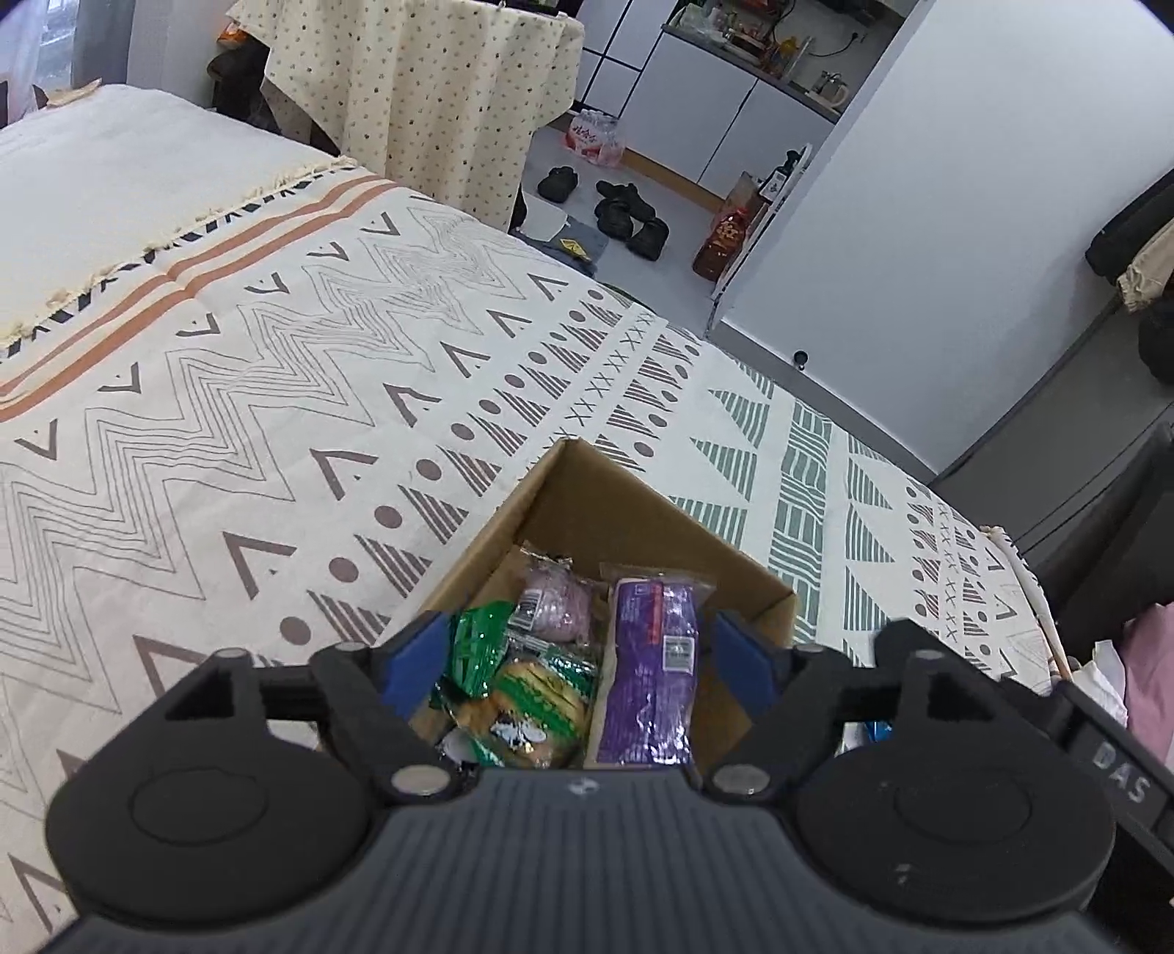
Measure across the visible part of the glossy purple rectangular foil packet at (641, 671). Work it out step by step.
Physical size ~ 4.4 cm
Endpoints: (601, 668), (696, 676)
Size in pixels = sqrt((696 - 601)**2 + (676 - 668)**2) = 95 px
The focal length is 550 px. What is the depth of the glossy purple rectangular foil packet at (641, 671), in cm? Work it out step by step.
Depth = focal length * physical size / size in pixels = 550 * 4.4 / 95 = 25.5 cm
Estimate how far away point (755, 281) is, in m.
1.405
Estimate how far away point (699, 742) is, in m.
0.254
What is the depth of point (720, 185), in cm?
222.6
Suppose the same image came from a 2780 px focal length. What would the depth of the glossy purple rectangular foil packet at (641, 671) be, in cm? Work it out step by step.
Depth = focal length * physical size / size in pixels = 2780 * 4.4 / 95 = 128.8 cm
